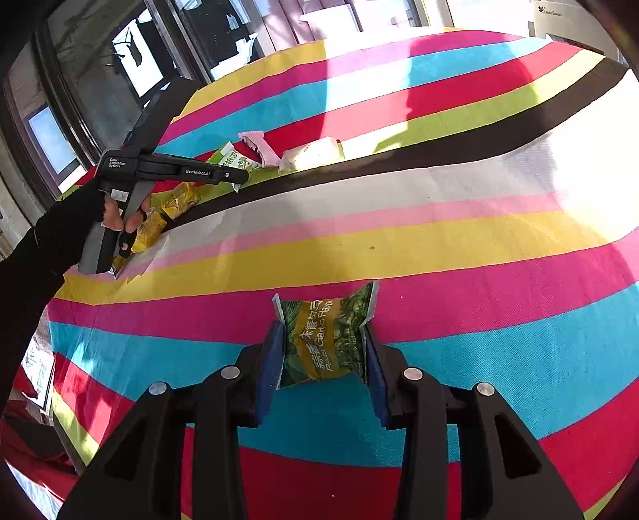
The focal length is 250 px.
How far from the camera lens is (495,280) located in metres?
0.121

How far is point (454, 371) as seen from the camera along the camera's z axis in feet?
0.327

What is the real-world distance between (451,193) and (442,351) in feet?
0.444

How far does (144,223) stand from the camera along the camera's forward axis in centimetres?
28.9

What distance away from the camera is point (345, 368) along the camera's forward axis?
4.22 inches

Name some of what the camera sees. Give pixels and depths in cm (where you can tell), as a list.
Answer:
- green garlic pea packet (323,336): 10.9 cm
- clear packet (312,154)
- white appliance (559,20)
- pink packet (257,145): 31.8 cm

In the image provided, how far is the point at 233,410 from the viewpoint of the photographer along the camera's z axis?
0.064 meters

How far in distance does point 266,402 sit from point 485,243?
0.519 ft

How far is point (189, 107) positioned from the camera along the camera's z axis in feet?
1.181

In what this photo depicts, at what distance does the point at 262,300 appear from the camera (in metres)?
0.169

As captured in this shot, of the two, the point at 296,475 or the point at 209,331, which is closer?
the point at 296,475

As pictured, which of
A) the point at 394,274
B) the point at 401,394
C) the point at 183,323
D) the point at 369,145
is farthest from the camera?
the point at 369,145

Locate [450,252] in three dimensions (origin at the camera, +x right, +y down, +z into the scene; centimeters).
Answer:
(8.5, -0.9, 14.5)

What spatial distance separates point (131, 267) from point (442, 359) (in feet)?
1.295

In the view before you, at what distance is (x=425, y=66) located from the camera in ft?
0.805

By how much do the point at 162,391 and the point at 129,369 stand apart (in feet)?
0.559

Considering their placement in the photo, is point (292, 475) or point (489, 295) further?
point (489, 295)

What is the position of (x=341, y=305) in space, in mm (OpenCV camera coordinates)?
(10, 19, 120)
